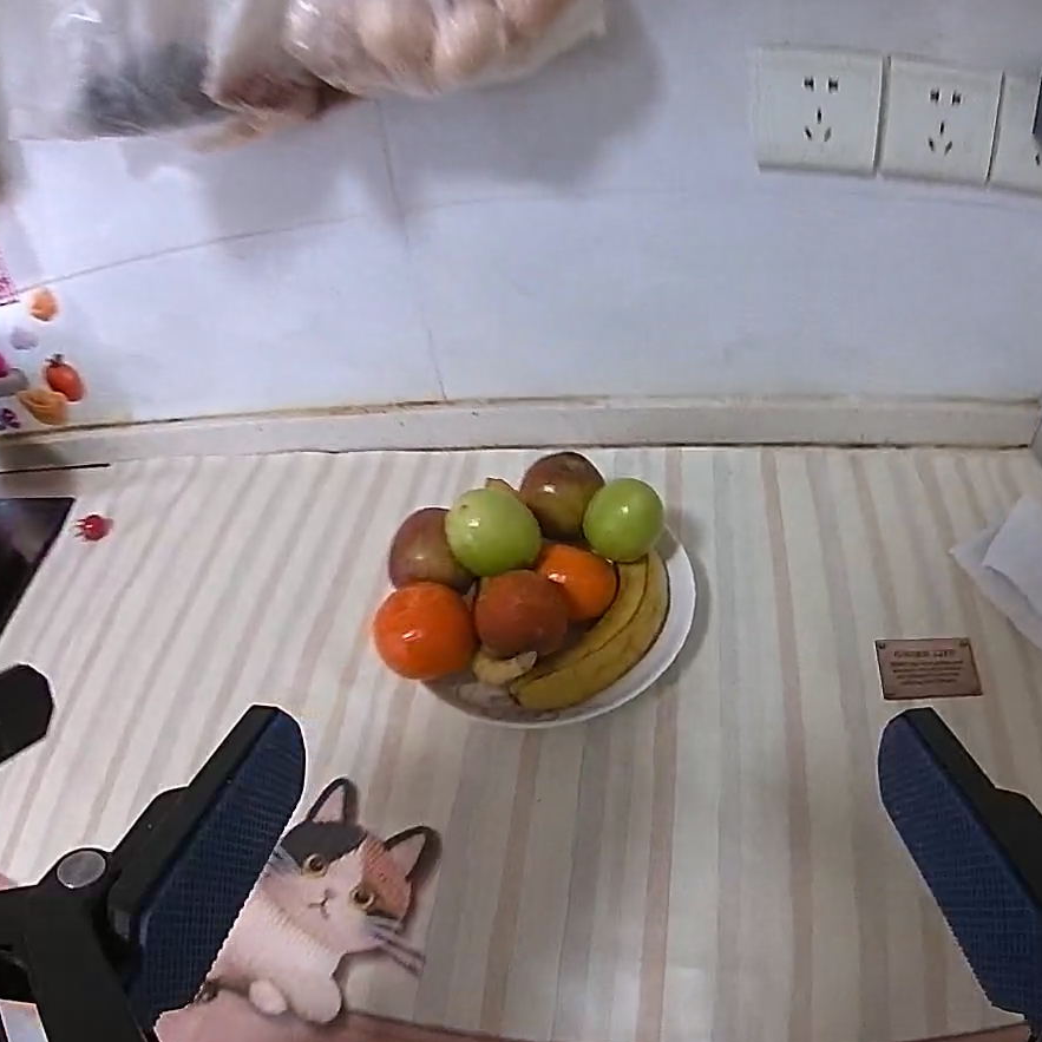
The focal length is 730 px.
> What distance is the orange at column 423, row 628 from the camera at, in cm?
42.7 cm.
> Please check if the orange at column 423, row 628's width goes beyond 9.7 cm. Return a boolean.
False
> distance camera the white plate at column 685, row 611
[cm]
47.6 cm.
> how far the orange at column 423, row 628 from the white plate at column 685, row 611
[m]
0.170 m.
